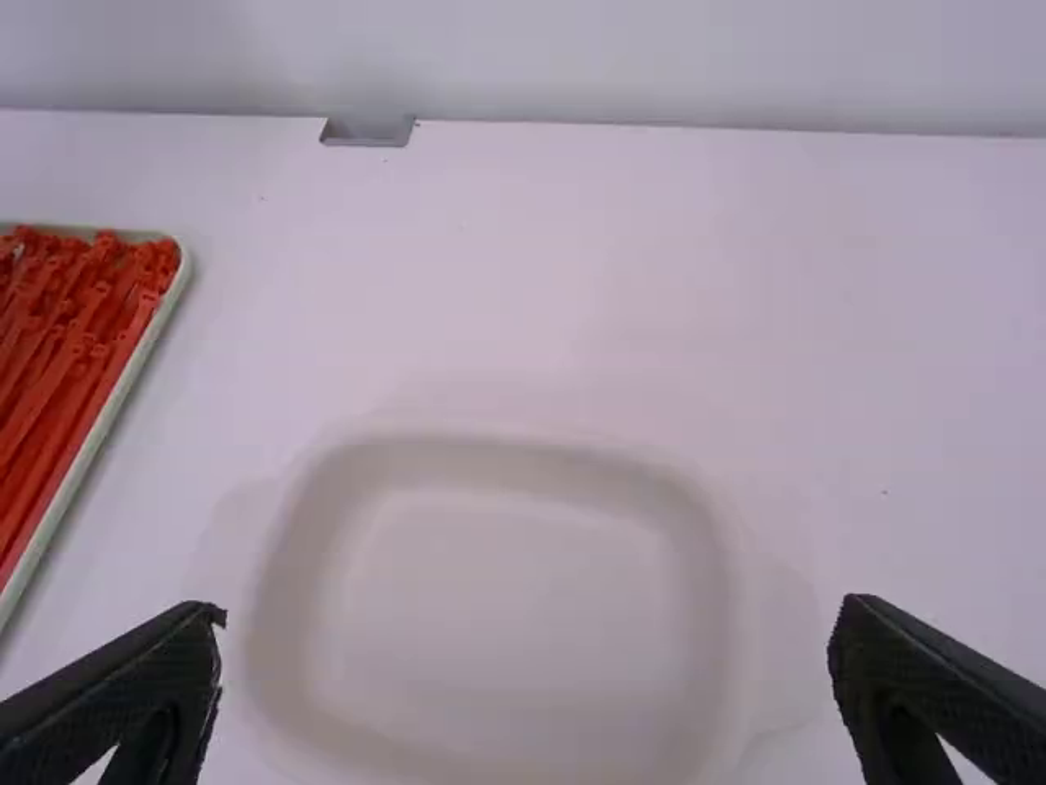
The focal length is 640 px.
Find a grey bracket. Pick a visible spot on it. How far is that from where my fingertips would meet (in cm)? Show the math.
Where the fingertips would meet: pixel (529, 635), depth ≈ 9.5 cm
Grey bracket: pixel (368, 133), depth ≈ 46.1 cm
Forward = object depth − fingertip depth = 46.1 − 9.5 = 36.6 cm
Right of the fingertips ≈ -11.4 cm
Down from the fingertips ≈ -22.7 cm
Straight-line distance = √(forward² + right² + down²) = √(36.6² + (-11.4)² + (-22.7)²) = 44.6 cm
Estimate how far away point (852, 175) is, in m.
0.41
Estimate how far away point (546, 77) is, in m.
0.44
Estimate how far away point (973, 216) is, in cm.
38.2
